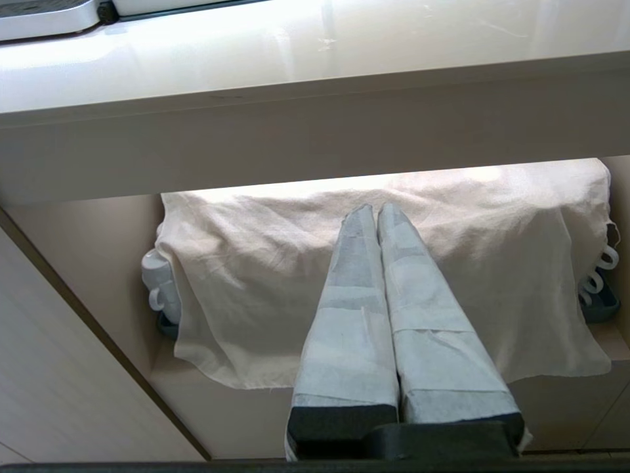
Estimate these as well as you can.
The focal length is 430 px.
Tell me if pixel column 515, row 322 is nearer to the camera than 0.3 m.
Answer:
no
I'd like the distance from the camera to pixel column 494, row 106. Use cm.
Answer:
36.5
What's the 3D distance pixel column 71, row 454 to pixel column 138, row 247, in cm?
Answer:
55.3
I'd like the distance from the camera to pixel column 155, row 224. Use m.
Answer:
0.792
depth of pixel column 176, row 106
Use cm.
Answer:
38.1
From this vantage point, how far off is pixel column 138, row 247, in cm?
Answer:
73.4
